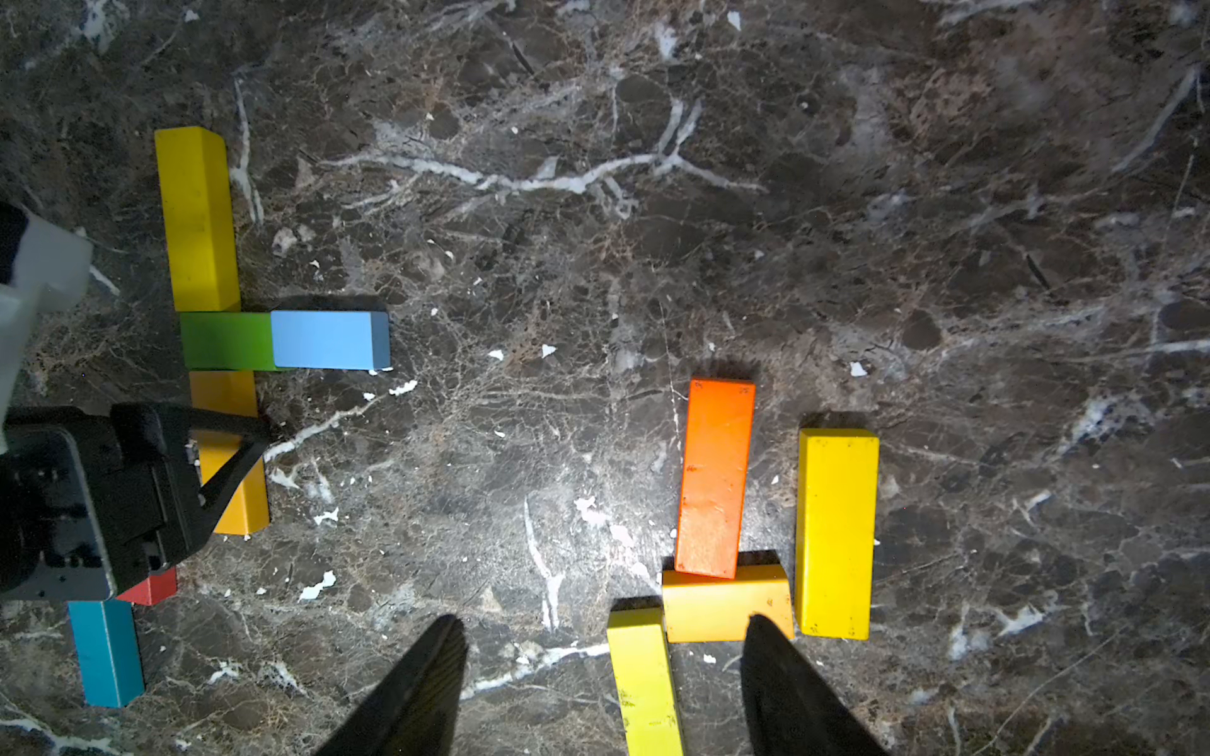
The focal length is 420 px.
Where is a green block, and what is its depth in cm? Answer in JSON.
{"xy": [224, 339], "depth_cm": 23.5}
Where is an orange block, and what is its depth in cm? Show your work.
Location: (712, 481)
Edges: (706, 575), (723, 380)
Size in the image = √((723 - 706)² + (575 - 380)²) = 196 px
Physical size ≈ 8.9 cm
Depth = focal length · physical size / size in the image = 420 · 8.9 / 196 = 19.1 cm
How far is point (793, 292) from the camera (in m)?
0.199
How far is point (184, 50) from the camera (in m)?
0.235
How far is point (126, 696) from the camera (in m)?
0.285
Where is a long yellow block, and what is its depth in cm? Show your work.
Location: (636, 625)
Edges: (617, 688), (671, 679)
Size in the image = √((671 - 617)² + (688 - 679)²) = 55 px
Physical size ≈ 2.9 cm
Depth = focal length · physical size / size in the image = 420 · 2.9 / 55 = 22.1 cm
